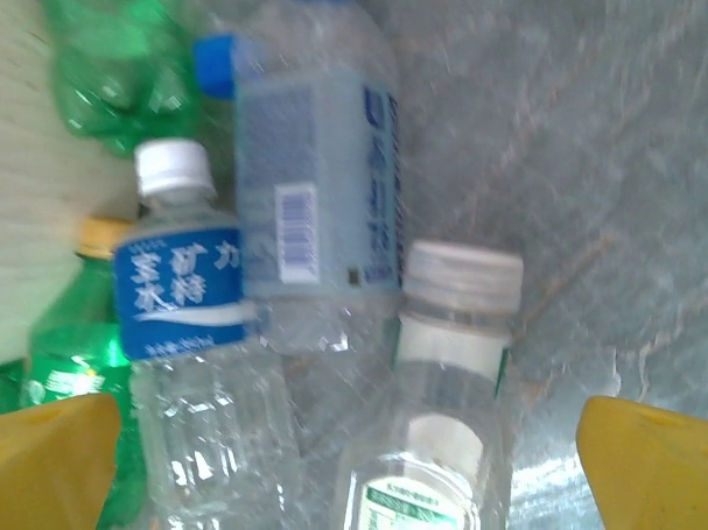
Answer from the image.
If you scanned the image starting at its right edge, which would you reach last, the white-capped bottle located at column 208, row 387 or the green bottle located at column 76, row 355?
the green bottle
Treating the image as a 2D array with row 0 at the bottom, is the ribbed white cap located at column 172, row 162 in a lower-numbered row than the white-capped bottle located at column 208, row 387?
no
